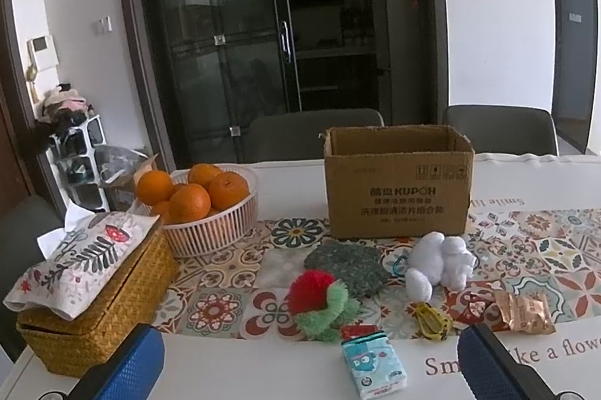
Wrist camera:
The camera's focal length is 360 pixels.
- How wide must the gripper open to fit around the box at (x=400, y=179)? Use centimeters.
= 23
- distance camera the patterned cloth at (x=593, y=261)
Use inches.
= 19
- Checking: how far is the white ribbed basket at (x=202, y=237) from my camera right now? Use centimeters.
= 59
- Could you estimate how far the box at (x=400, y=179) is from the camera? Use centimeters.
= 54
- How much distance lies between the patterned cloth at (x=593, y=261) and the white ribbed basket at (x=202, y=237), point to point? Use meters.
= 0.67
